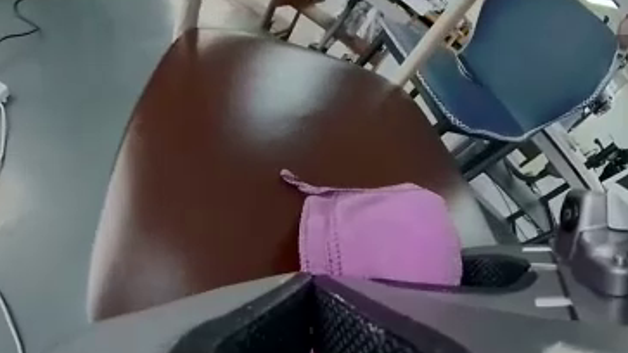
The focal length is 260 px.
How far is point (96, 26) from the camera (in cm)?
71.9
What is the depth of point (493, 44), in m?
0.663
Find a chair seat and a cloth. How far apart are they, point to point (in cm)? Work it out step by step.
Chair seat: pixel (201, 213), depth ≈ 16.1 cm
Cloth: pixel (397, 232), depth ≈ 13.4 cm
Difference across the image ≈ 11.7 cm
Depth difference = 16.1 - 13.4 = 2.7 cm
Distance = √(difference across the image² + depth difference²) = √(11.7² + 2.7²) = 12.0 cm
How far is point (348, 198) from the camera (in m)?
0.158
